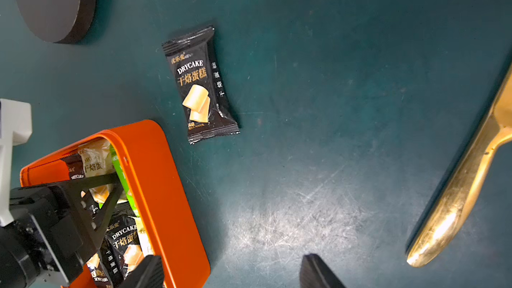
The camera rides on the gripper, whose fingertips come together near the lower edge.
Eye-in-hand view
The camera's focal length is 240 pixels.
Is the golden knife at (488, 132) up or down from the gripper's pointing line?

Go up.

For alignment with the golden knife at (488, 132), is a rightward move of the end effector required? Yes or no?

Yes.

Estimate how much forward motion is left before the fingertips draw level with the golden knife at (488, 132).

Still 7.0cm.

